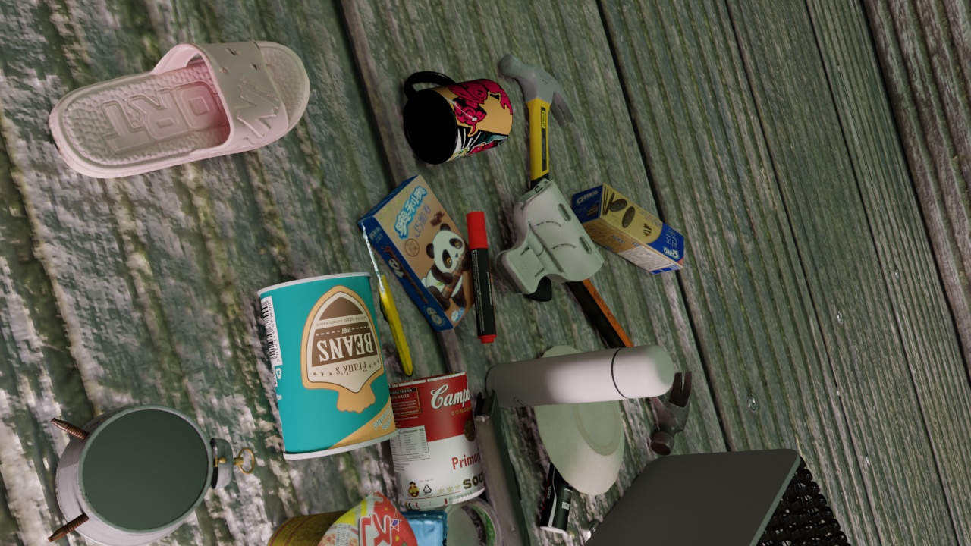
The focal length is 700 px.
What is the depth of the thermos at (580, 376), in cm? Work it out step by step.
Opposite edges: (485, 387), (674, 369)
Physical span across the line of sight ~ 20.2 cm
Span in pixels = sqrt((674 - 485)**2 + (387 - 369)**2) = 190 px
Distance = focal length * physical span / span in pixels = 700 * 20.2 / 190 = 74.4 cm
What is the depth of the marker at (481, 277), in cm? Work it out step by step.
Opposite edges: (475, 211), (487, 343)
Physical span across the line of sight ~ 14.7 cm
Span in pixels = sqrt((487 - 475)**2 + (343 - 211)**2) = 133 px
Distance = focal length * physical span / span in pixels = 700 * 14.7 / 133 = 77.4 cm
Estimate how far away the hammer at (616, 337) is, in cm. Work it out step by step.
Opposite edges: (581, 281), (670, 453)
Physical span across the line of sight ~ 27.3 cm
Span in pixels = sqrt((670 - 581)**2 + (453 - 281)**2) = 194 px
Distance = focal length * physical span / span in pixels = 700 * 27.3 / 194 = 98.5 cm
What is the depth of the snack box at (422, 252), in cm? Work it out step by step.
Opposite edges: (385, 196), (469, 311)
Physical span across the line of sight ~ 15.5 cm
Span in pixels = sqrt((469 - 385)**2 + (311 - 196)**2) = 142 px
Distance = focal length * physical span / span in pixels = 700 * 15.5 / 142 = 76.4 cm
